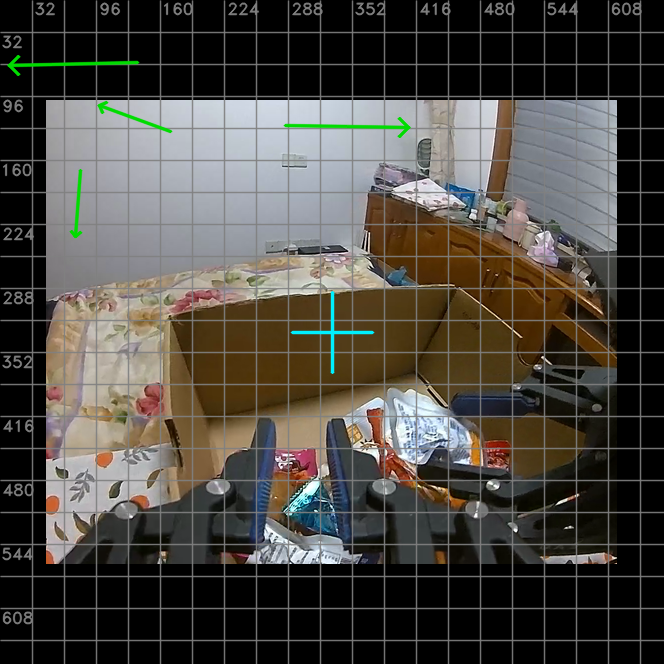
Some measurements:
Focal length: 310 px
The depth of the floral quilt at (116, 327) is 0.82 meters.
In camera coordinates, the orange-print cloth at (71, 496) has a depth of 0.17 meters.
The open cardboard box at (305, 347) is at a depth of 0.29 meters.
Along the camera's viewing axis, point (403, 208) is 2.00 meters out.
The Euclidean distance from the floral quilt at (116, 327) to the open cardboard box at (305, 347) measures 0.85 meters.
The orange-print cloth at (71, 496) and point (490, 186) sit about 2.36 meters from each other.
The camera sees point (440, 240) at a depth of 1.76 meters.
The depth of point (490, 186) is 1.73 meters.
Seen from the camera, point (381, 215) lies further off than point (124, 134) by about 1.02 meters.
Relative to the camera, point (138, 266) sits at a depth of 1.77 meters.
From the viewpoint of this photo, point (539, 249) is 1.24 meters away.
